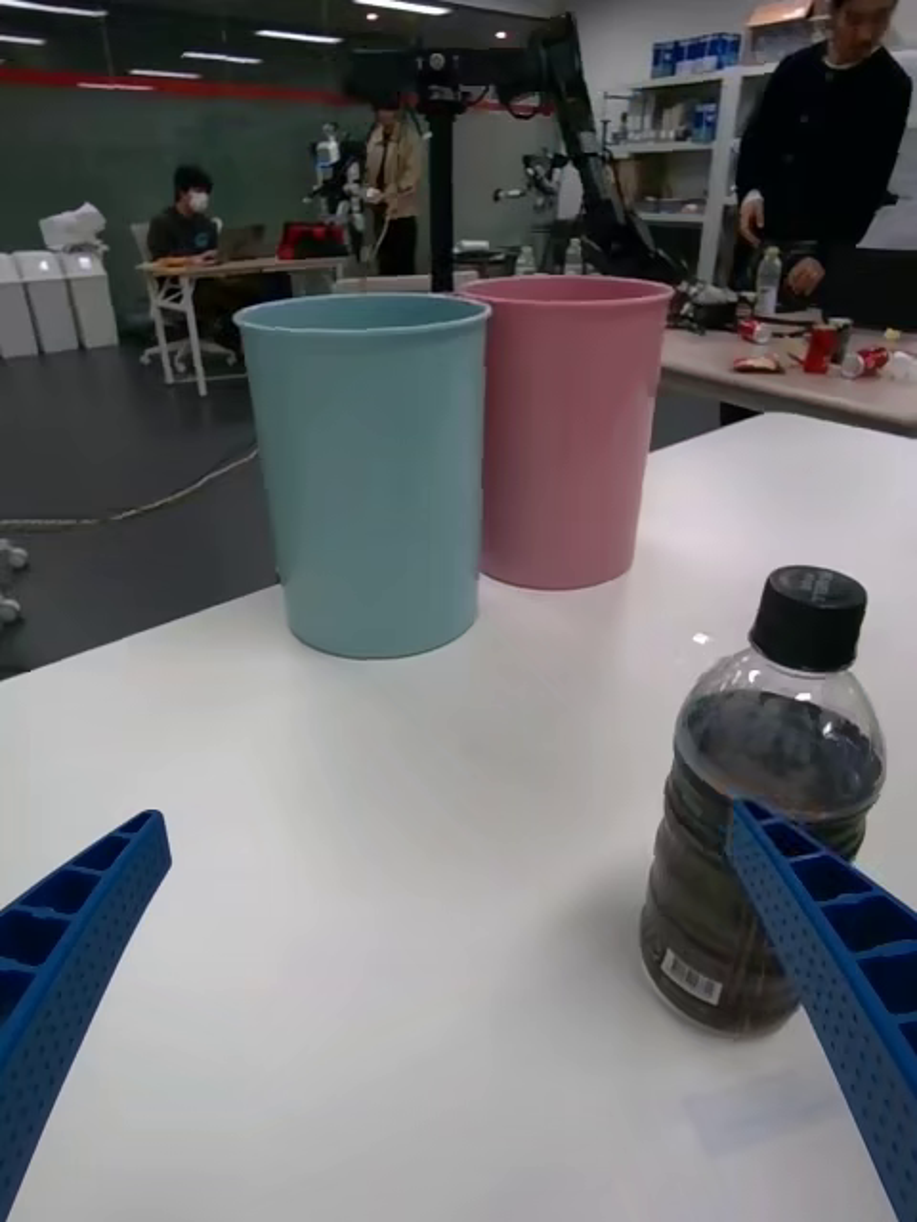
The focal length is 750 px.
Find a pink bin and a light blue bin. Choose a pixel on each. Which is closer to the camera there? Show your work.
Pink bin: pixel (566, 430), depth ≈ 54.6 cm
Light blue bin: pixel (369, 480), depth ≈ 46.3 cm
Comparison: 46.3 < 54.6
Answer: light blue bin
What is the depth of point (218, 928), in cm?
33.9
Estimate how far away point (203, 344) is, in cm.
528.9
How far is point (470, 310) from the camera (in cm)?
51.0
